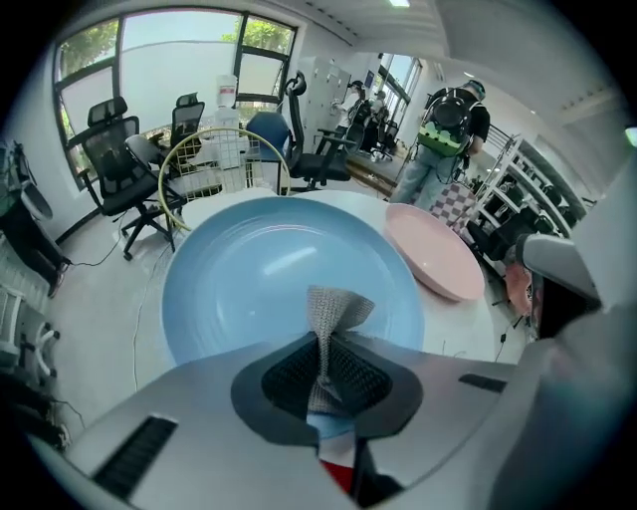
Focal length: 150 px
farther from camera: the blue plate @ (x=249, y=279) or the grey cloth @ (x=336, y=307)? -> The blue plate
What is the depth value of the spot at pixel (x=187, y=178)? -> 75.8 cm
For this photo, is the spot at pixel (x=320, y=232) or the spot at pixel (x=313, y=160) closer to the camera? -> The spot at pixel (x=320, y=232)
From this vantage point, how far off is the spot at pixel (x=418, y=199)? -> 129.1 cm
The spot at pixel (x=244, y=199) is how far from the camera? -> 60.8 cm
